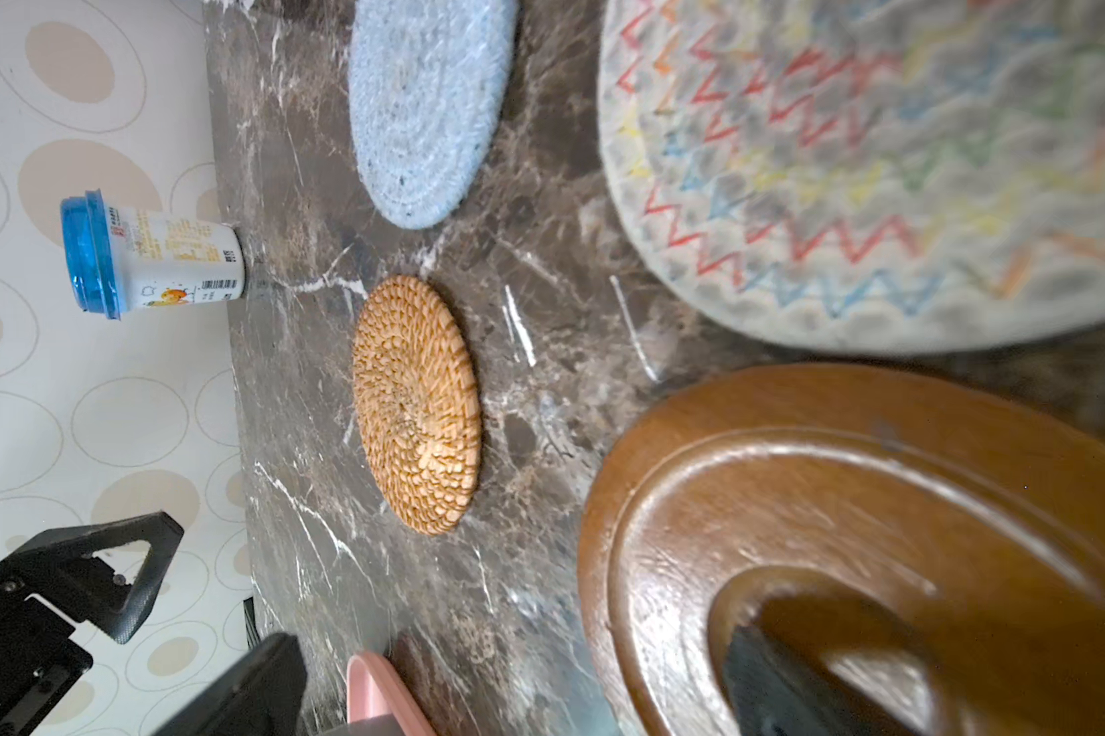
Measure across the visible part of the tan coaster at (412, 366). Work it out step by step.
True span ≈ 10.3 cm
Edge pixels: (395, 276), (438, 533)
Apparent span = sqrt((438 - 395)^2 + (533 - 276)^2) = 261 px
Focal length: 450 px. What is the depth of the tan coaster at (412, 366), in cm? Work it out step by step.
Distance from the camera = focal length * true span / apparent span = 450 * 10.3 / 261 = 17.8 cm
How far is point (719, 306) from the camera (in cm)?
8.7
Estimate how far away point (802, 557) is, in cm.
8.0
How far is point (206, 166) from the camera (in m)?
0.49
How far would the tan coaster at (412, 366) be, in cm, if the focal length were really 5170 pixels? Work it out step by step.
Distance from the camera = focal length * true span / apparent span = 5170 * 10.3 / 261 = 204.0 cm
